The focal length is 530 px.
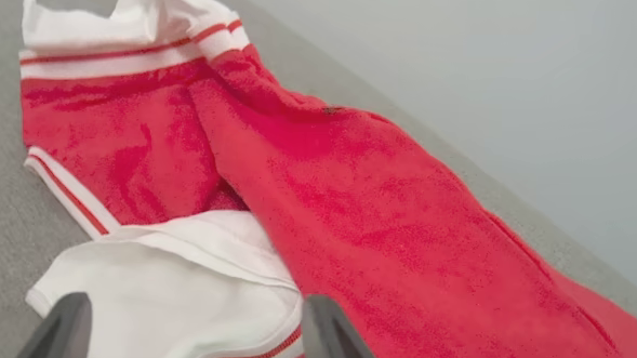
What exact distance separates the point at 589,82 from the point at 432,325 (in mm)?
353

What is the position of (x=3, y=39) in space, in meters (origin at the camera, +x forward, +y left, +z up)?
(0.322, 0.204, 0.093)

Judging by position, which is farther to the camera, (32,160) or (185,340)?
(32,160)

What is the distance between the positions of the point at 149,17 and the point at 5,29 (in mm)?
122

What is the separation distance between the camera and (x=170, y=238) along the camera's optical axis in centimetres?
19.6

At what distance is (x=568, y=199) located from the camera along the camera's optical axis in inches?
20.45

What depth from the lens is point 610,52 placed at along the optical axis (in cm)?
46.5

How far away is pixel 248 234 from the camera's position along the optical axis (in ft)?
0.699

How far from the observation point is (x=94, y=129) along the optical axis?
268 millimetres

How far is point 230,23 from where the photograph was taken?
275 millimetres

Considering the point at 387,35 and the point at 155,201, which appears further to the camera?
the point at 387,35

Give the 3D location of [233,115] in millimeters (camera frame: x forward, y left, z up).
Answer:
(266, 42, 31)

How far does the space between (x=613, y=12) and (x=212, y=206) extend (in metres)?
0.358

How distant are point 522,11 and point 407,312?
369 millimetres

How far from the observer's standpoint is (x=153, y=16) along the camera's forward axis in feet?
0.952

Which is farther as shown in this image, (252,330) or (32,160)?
(32,160)

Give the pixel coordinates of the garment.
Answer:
(365, 204)

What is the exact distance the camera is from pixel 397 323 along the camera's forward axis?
0.192 meters
